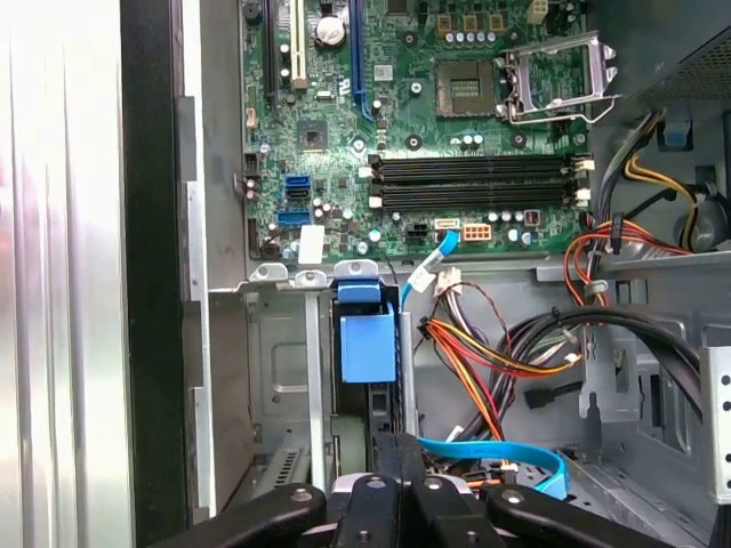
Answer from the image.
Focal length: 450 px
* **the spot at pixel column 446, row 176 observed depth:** 31.6 centimetres
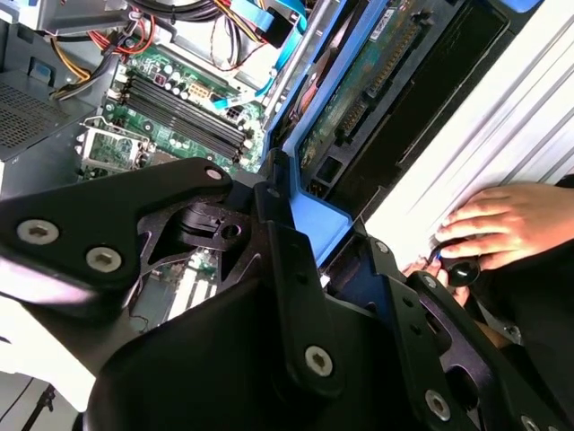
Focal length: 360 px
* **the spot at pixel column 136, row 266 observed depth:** 6.9 centimetres
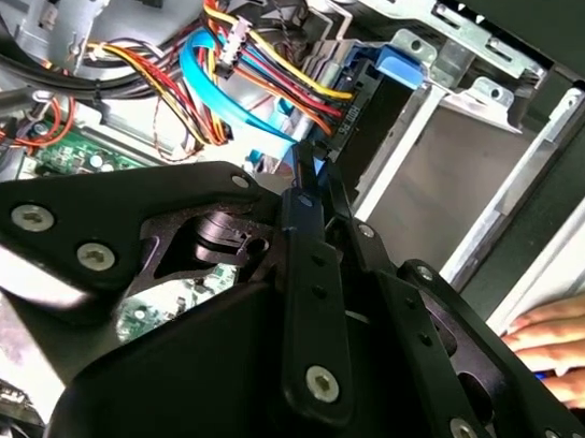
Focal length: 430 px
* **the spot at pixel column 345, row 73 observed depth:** 16.4 centimetres
